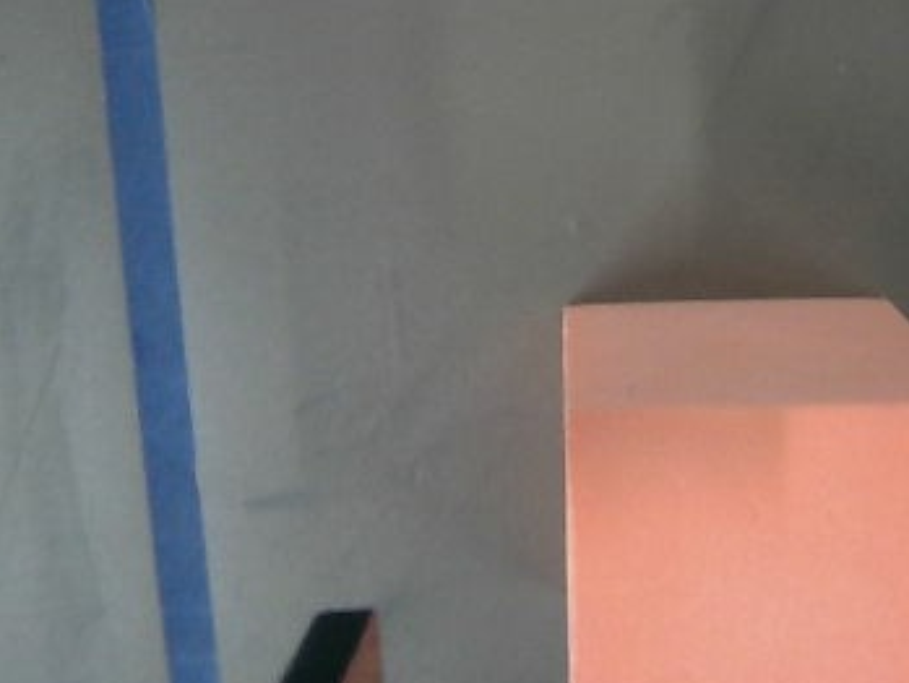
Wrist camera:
> how much to nudge the hand left or right for the orange block at <774, 454>
Report lengths in m.
0.009 m right
> how far in front of the tool tip is the orange block at <774, 454>, along the approach
Report lengths in m.
0.015 m
